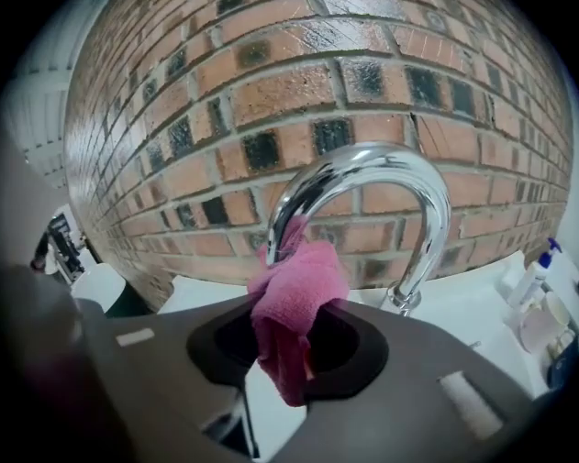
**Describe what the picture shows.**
A gripper holds a pink cloth against a curved chrome faucet in front of a brick wall, with a pump bottle and other items off to the right.

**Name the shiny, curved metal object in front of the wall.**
A chrome faucet

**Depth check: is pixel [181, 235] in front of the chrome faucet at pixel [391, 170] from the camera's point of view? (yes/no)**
No.

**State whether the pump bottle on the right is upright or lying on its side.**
The pump bottle is upright.

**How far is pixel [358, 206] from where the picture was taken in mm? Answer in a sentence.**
It's roughly 153 mm from the lens.

